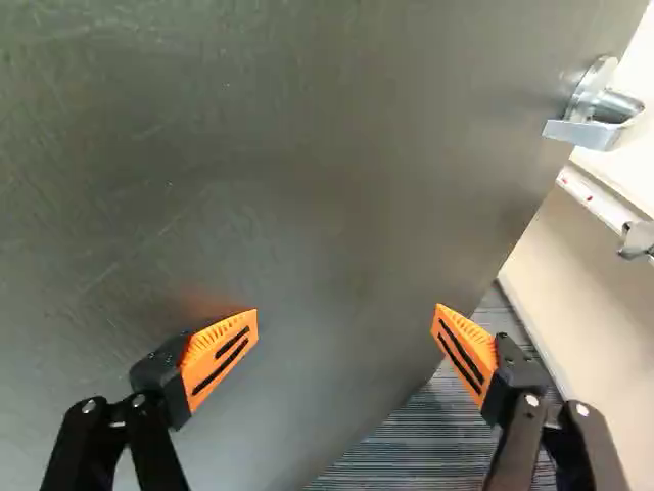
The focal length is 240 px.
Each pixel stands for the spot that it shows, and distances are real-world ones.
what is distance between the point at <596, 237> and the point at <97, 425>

Approximately 1295mm.

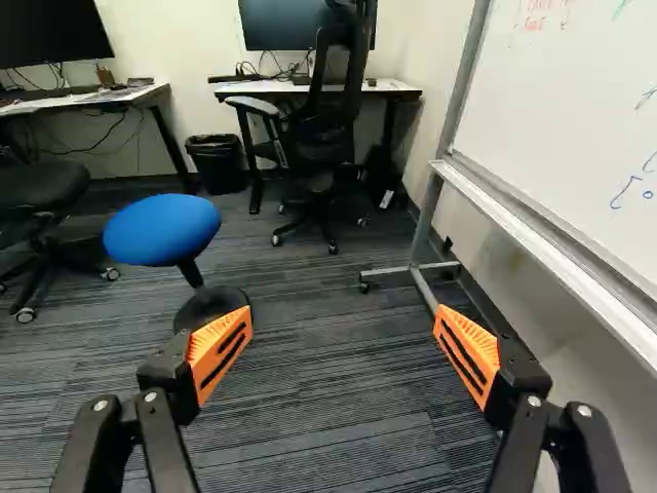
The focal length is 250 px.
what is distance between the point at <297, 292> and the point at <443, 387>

Approximately 784mm.

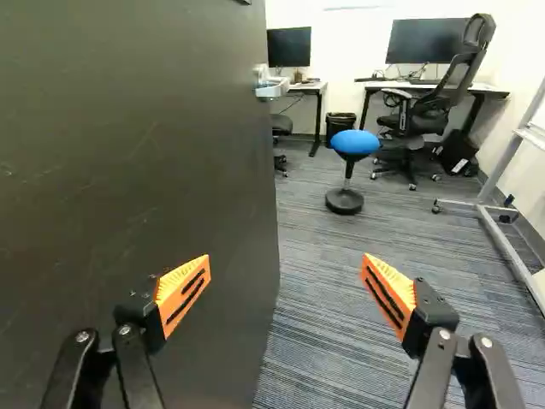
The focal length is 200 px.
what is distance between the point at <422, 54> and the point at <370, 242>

Approximately 1966mm.

